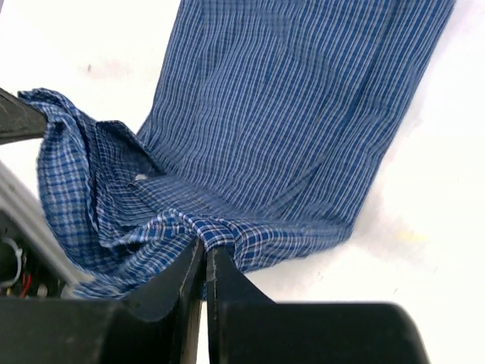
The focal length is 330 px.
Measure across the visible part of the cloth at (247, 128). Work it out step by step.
True span ~ 28.0 cm
Endpoints: (38, 172), (412, 95)
Span in pixels = sqrt((412 - 38)**2 + (172 - 95)**2) = 382 px
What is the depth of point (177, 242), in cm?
19.2
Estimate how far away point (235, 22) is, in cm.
32.1
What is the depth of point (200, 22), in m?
0.338
